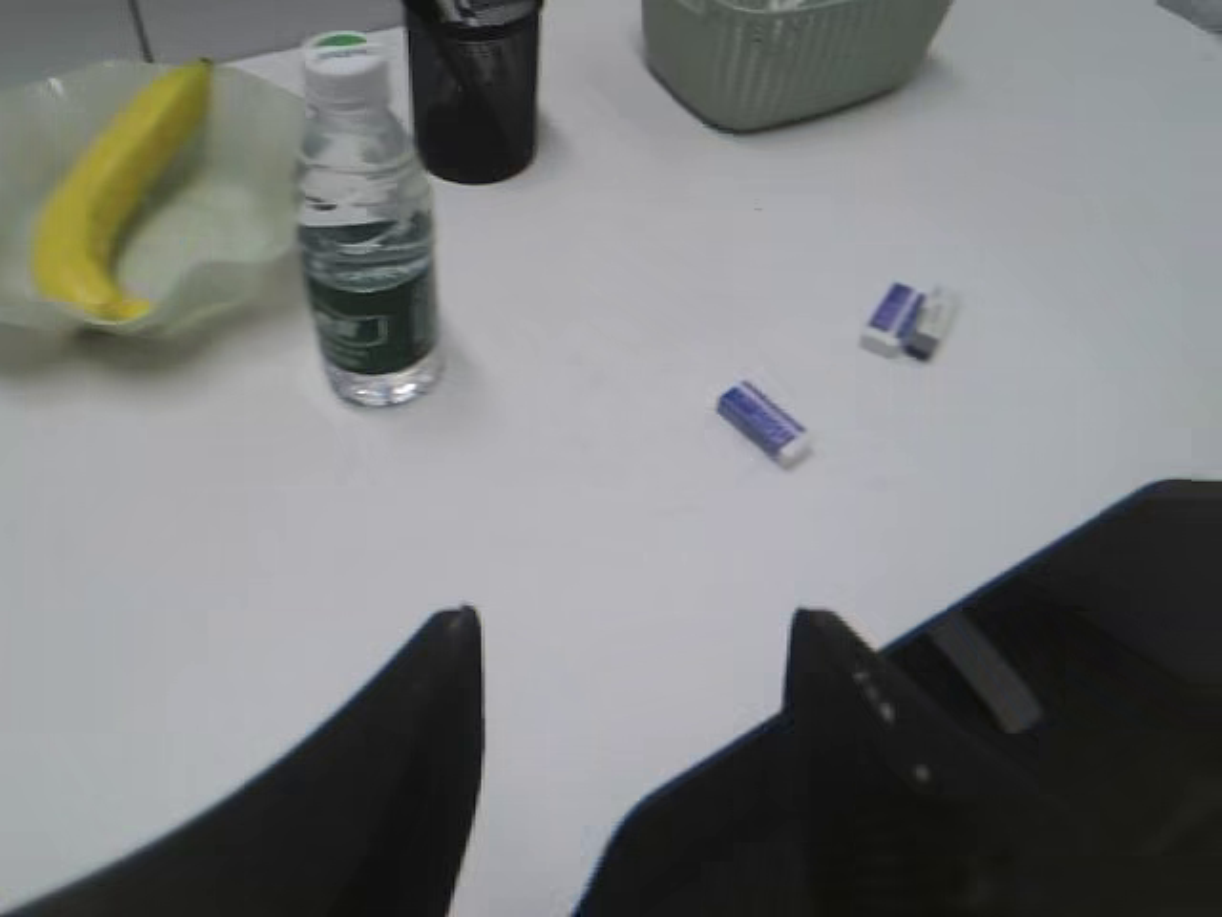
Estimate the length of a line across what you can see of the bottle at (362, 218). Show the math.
Actual span ≈ 5.4 cm
Opposite edges: (299, 223), (431, 214)
Span in pixels = sqrt((431 - 299)^2 + (223 - 214)^2) = 132 px
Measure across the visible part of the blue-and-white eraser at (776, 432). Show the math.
Actual span ≈ 4.9 cm
Opposite edges: (728, 392), (804, 456)
Span in pixels = sqrt((804 - 728)^2 + (456 - 392)^2) = 99 px
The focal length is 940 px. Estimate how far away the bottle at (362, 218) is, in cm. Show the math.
Distance from the camera = focal length * actual span / span in pixels = 940 * 5.4 / 132 = 38.5 cm
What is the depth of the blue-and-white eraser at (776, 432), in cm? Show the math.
Distance from the camera = focal length * actual span / span in pixels = 940 * 4.9 / 99 = 46.5 cm
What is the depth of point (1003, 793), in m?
0.078
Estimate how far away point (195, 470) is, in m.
0.431
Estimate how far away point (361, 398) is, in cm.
45.7
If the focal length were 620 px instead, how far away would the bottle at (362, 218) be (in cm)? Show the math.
Distance from the camera = focal length * actual span / span in pixels = 620 * 5.4 / 132 = 25.4 cm
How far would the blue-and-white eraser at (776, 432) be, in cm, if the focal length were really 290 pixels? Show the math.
Distance from the camera = focal length * actual span / span in pixels = 290 * 4.9 / 99 = 14.4 cm
